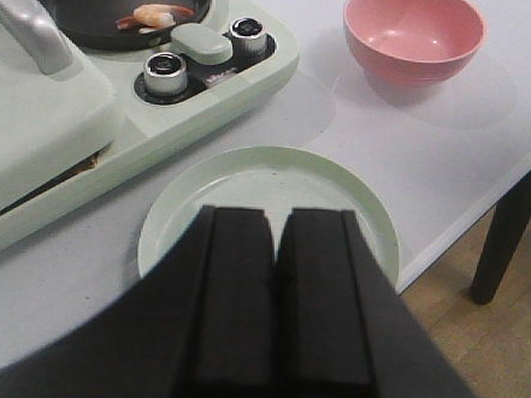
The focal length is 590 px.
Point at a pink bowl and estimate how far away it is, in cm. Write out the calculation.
Position in the image: (413, 34)
Edges: (346, 33), (484, 33)
Apparent span = 484 - 346 = 138 px
Actual span ≈ 13.2 cm
Distance from the camera = focal length × actual span / apparent span = 590 × 13.2 / 138 = 56.4 cm
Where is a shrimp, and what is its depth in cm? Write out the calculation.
Position in the image: (155, 16)
Edges: (123, 17), (191, 14)
Apparent span = √((191 - 123)² + (17 - 14)²) = 68 px
Actual span ≈ 6.2 cm
Distance from the camera = focal length × actual span / apparent span = 590 × 6.2 / 68 = 53.8 cm
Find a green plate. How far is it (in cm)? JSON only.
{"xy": [273, 179], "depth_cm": 48.4}
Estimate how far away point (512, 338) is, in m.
1.248
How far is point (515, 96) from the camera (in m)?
0.583
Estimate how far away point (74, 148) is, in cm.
39.2
